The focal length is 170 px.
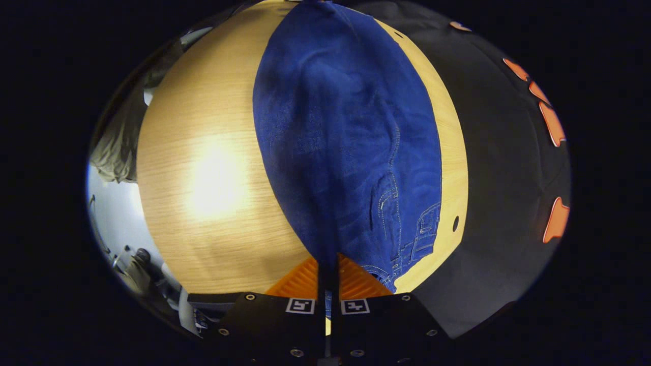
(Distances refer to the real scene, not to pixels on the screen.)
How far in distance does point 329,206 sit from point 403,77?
288 mm

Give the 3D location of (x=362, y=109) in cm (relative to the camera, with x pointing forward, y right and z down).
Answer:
(15.1, 3.8, -9.3)

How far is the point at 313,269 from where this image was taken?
0.106m

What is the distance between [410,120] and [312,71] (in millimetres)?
156

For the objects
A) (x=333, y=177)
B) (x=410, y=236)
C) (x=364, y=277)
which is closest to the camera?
(x=364, y=277)

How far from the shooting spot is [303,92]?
122mm

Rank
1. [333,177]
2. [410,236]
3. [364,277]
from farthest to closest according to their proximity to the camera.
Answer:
[410,236] > [333,177] > [364,277]

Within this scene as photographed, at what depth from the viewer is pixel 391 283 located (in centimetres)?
18.5

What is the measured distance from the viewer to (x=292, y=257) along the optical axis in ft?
0.443

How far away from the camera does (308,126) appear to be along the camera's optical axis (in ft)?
0.419

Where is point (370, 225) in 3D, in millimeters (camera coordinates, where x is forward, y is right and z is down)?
(161, 46, 46)

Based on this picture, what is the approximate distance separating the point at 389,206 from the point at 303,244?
0.105 metres

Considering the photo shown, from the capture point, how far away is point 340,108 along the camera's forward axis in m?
0.141

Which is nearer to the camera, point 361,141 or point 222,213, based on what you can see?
point 222,213

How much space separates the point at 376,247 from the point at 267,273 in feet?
0.387

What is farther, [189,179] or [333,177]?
[333,177]

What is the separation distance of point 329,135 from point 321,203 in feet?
0.221

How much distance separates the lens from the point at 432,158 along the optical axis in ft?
0.753

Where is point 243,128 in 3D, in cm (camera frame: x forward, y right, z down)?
(11.1, -6.7, -5.3)

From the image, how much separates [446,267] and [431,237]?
34.7 cm

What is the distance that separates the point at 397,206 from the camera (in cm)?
18.2

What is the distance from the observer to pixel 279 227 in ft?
0.425

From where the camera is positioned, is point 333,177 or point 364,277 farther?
point 333,177
